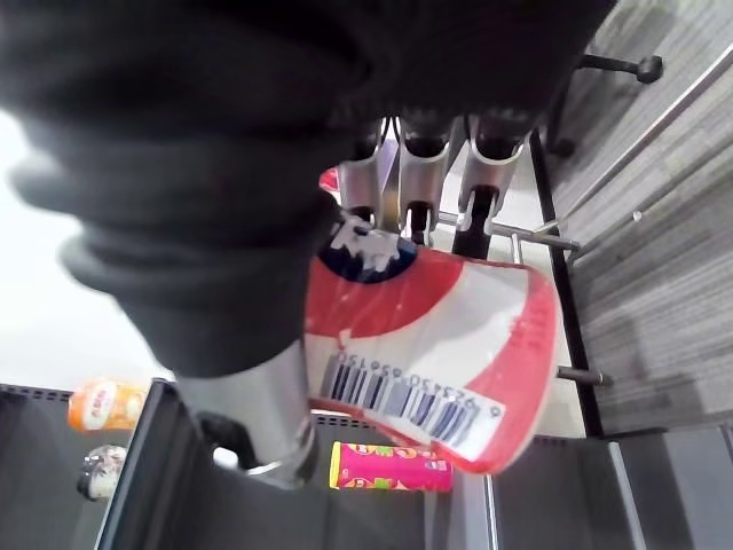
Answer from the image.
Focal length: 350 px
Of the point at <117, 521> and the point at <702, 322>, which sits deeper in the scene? the point at <702, 322>
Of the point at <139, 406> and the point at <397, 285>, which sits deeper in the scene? the point at <139, 406>
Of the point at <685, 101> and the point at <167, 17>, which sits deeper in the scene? the point at <685, 101>
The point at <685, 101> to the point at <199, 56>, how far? about 104.0cm
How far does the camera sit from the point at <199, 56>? about 4.0cm
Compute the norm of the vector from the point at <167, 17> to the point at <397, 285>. about 7.3cm
